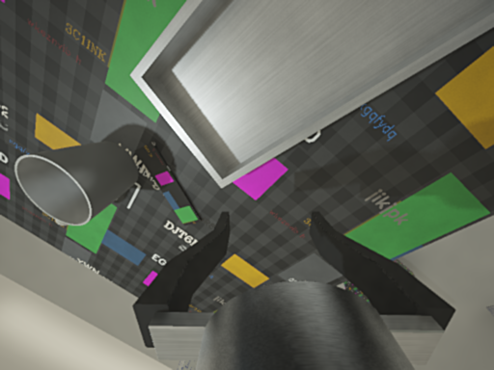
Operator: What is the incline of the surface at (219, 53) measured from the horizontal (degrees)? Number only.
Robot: 0
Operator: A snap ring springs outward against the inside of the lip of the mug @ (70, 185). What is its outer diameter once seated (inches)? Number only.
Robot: 3
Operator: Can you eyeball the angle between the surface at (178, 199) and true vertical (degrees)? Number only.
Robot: 90
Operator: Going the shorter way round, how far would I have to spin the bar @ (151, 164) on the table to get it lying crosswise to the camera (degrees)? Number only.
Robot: 67
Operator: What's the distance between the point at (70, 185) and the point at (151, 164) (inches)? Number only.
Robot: 4
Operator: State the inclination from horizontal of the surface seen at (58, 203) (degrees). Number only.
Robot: 86
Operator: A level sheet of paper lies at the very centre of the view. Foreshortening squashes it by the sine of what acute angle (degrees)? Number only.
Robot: 60
